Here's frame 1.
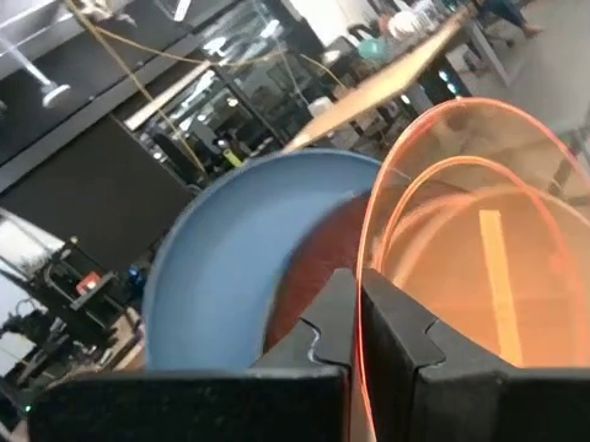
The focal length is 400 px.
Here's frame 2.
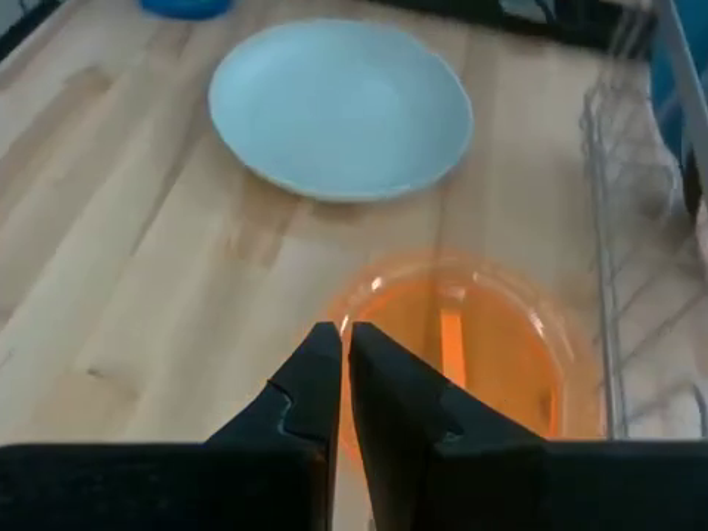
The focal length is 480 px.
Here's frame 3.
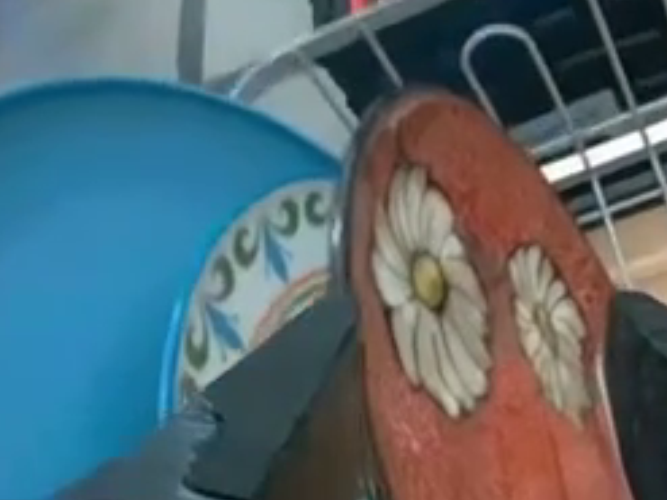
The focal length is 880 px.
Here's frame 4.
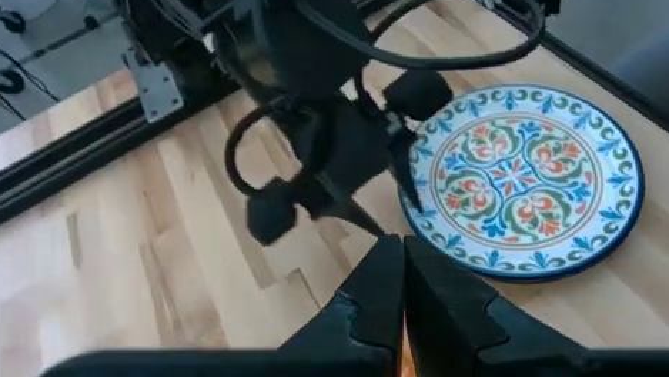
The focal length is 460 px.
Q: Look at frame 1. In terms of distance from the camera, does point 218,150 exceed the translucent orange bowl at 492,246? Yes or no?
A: Yes.
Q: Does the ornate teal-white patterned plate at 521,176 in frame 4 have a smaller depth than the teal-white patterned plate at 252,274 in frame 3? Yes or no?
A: No.
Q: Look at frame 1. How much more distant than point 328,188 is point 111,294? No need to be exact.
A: 8 feet.
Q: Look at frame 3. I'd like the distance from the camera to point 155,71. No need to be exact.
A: 7 feet.
